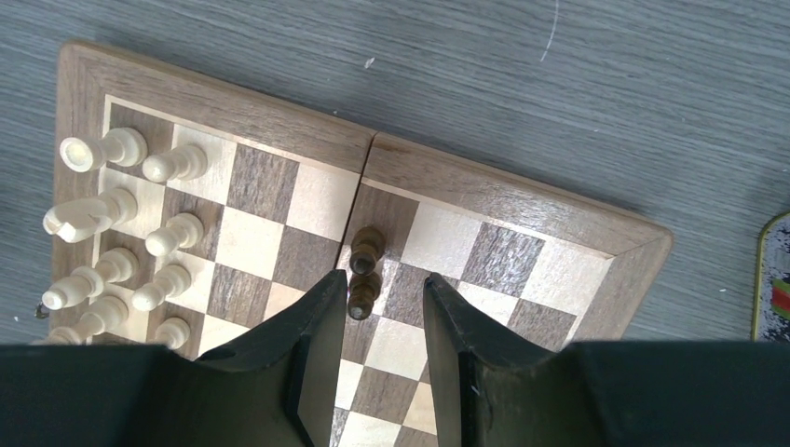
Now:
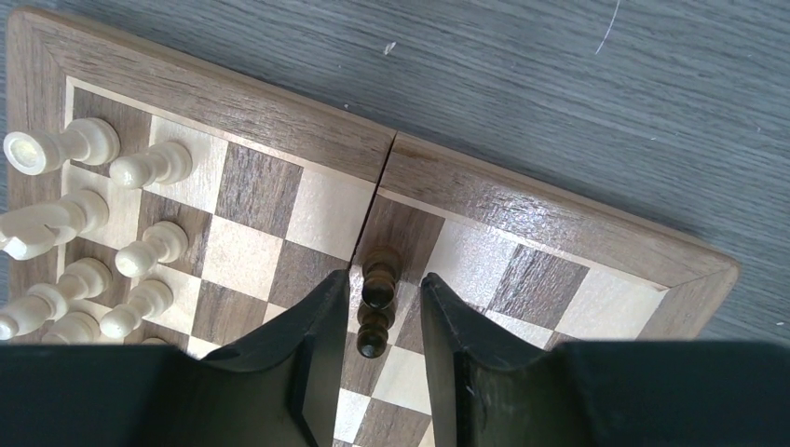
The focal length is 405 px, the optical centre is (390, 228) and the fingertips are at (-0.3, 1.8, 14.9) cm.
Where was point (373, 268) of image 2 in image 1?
[359, 244]
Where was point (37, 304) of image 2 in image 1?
[81, 282]
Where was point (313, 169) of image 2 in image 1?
[307, 164]
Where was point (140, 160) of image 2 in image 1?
[166, 158]
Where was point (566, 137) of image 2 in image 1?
[522, 131]
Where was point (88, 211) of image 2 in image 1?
[121, 205]
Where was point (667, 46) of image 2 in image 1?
[599, 53]
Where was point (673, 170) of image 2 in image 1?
[615, 157]
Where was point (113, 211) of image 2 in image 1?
[140, 206]
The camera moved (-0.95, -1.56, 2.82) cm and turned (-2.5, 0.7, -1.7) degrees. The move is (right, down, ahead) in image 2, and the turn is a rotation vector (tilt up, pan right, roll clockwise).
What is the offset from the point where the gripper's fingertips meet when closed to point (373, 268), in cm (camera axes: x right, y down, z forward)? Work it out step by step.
Match in image 1: (359, 244)
Lens distortion: small
Corrected for the turn = (359, 244) rotated by (2.5, -0.7, 1.7) degrees = (354, 225)
Shift in y = 225 - 268 = -43 px
Pixels from centre = 225 - 228 = -3 px
Depth = (focal length * move down - pixels from centre * move ahead) / shift = (405 * (-1.56) - (-3) * 2.82) / (-43) = (-631.8 - (-8.46)) / (-43) = -623.34 / (-43) = 14.5 cm
Right of the camera = (x - centre x) * depth / focal length = (373 - 390) * 14.5 / 405 = -0.6 cm
Down from the camera = (y - centre y) * depth / focal length = (268 - 228) * 14.5 / 405 = 1.4 cm
From the fingertips = (right, down, depth) - fingertips = (-0.6, 1.4, 14.5) - (-0.3, 1.8, 14.9) = (-0.3, -0.4, -0.4) cm
Would the fingertips close on that exact spot? yes
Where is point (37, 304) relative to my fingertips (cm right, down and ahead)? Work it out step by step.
Match in image 1: (81, 282)
Lens distortion: small
Corrected for the turn = (81, 282) rotated by (2.5, -0.7, 1.7) degrees = (73, 255)
Shift in y = 255 - 304 = -49 px
Pixels from centre = 255 - 228 = 27 px
Depth = (focal length * move down - pixels from centre * move ahead) / shift = (405 * (-1.56) - 27 * 2.82) / (-49) = (-631.8 - 76.14) / (-49) = -707.94 / (-49) = 14.4 cm
Right of the camera = (x - centre x) * depth / focal length = (37 - 390) * 14.4 / 405 = -12.6 cm
Down from the camera = (y - centre y) * depth / focal length = (304 - 228) * 14.4 / 405 = 2.7 cm
From the fingertips = (right, down, depth) - fingertips = (-12.6, 2.7, 14.4) - (-0.3, 1.8, 14.9) = (-12.3, 0.9, -0.5) cm
Would the fingertips close on that exact spot? no
